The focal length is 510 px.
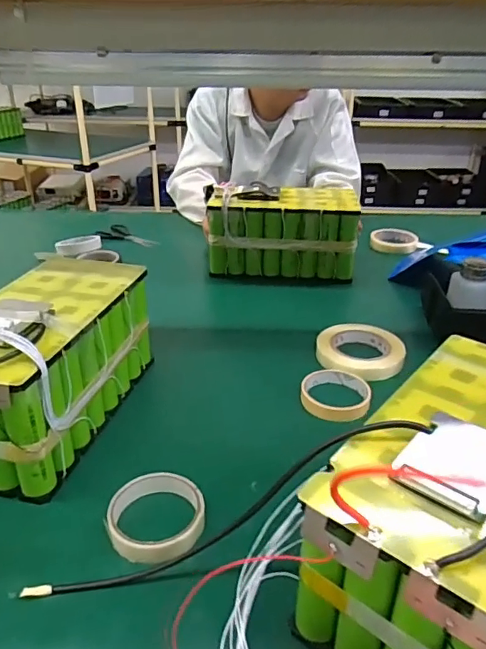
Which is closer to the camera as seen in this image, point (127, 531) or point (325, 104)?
point (127, 531)

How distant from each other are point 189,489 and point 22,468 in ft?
0.522

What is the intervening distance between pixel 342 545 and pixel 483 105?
261.8 cm

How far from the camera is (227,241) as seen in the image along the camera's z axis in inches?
36.26

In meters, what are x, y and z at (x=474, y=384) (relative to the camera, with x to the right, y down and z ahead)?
(0.196, 0.050, 0.428)

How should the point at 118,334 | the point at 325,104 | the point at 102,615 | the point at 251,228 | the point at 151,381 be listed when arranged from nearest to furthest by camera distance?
the point at 102,615 → the point at 118,334 → the point at 151,381 → the point at 251,228 → the point at 325,104

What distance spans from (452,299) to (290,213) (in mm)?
318

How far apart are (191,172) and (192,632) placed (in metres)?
1.038

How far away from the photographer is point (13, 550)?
0.442m

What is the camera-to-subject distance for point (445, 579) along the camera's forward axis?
0.887 feet

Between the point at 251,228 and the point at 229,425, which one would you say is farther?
the point at 251,228

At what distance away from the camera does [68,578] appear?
1.381 feet

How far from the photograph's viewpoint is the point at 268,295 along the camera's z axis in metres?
0.985

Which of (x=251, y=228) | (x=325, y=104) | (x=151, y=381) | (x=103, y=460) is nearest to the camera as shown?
(x=103, y=460)

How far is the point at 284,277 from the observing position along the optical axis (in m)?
0.962

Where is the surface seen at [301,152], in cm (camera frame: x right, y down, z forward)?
(14.3, -42.2, 124.5)

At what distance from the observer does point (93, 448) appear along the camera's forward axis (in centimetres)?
56.0

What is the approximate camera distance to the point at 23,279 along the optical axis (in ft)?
1.991

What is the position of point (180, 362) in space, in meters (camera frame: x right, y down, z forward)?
(-0.088, 0.054, 0.709)

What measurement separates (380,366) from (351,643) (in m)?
0.364

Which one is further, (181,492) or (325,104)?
(325,104)

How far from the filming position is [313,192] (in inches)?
37.04

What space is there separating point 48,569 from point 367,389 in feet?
1.315
